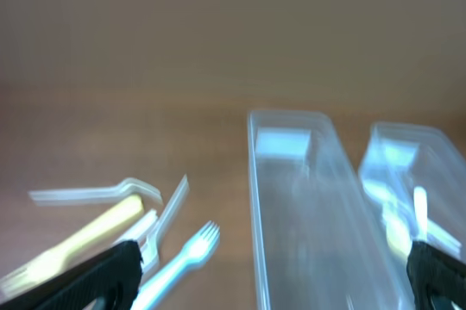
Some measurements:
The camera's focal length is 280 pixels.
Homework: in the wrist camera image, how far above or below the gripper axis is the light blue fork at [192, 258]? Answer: Down 7.9in
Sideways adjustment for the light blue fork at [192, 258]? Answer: Left 4.2in
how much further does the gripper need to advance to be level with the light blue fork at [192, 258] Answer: 7.4in
